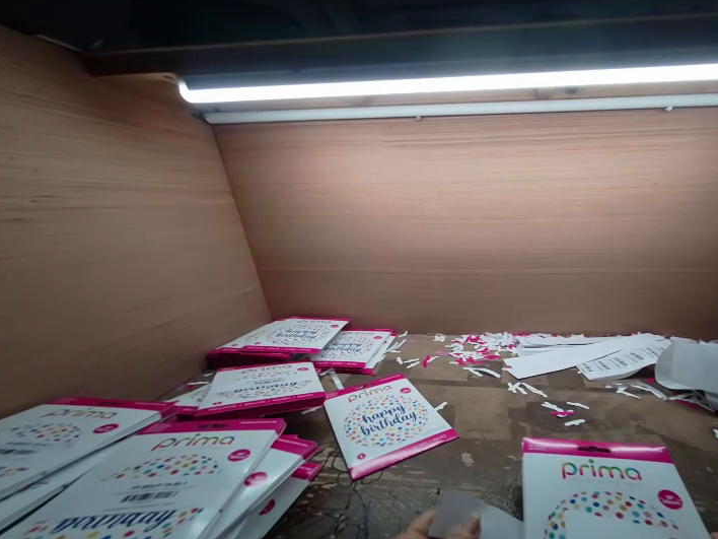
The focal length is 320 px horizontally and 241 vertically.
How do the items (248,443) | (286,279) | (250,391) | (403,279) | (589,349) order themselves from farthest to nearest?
(286,279), (403,279), (589,349), (250,391), (248,443)

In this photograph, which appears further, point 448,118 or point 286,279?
point 286,279

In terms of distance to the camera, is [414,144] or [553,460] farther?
[414,144]

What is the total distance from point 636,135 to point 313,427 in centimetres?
78.5

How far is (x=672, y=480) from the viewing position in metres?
0.188

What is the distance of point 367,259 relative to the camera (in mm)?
726

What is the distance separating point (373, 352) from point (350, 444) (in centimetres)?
26.5

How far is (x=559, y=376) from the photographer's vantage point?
459mm

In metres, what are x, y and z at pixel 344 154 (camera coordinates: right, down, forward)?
(-0.018, -0.276, 0.663)

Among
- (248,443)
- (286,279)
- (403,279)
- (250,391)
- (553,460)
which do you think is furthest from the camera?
(286,279)

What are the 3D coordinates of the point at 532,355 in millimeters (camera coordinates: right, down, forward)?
(332, 221, 543)

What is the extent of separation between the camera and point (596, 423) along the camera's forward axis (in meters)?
0.334

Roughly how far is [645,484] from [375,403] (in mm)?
355

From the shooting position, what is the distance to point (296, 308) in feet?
2.728

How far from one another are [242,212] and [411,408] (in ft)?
2.003

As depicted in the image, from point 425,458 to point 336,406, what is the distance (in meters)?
0.175

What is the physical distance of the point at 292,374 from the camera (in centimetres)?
53.8

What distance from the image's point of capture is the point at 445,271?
67.3cm

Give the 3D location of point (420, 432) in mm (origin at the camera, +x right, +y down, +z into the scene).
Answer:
(75, 285, 384)

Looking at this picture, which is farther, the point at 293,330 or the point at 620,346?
the point at 293,330

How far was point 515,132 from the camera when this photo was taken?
1.758 ft

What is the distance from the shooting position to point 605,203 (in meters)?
0.510

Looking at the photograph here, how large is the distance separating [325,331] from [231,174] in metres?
0.440
